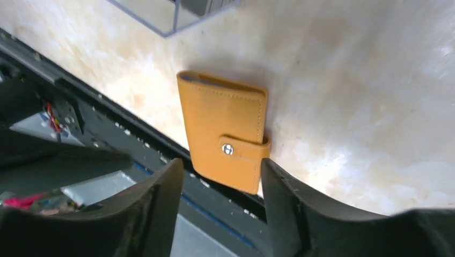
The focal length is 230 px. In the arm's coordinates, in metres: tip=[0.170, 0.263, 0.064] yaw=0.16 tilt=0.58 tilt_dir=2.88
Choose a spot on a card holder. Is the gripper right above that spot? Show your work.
Card holder: pixel (223, 103)
Going straight down, the gripper lands at: (246, 132)
Offset right in the image: about -0.020 m
Offset up in the image: about 0.020 m
Image right, in the arm's axes = (cos(yaw), sin(yaw)) = (cos(0.16), sin(0.16)) = (0.987, 0.159)
Image up, in the arm's axes = (-sin(yaw), cos(yaw)) = (-0.159, 0.987)
Move = offset right * image right + offset up * image up = -0.020 * (0.987, 0.159) + 0.020 * (-0.159, 0.987) = (-0.023, 0.017) m
New position = tip + move = (0.170, 0.263) + (-0.023, 0.017) = (0.147, 0.280) m
Length of the move = sqrt((-0.023)^2 + 0.017^2) = 0.029 m
Lined up (within 0.02 m)? 0.029 >= 0.02, so no
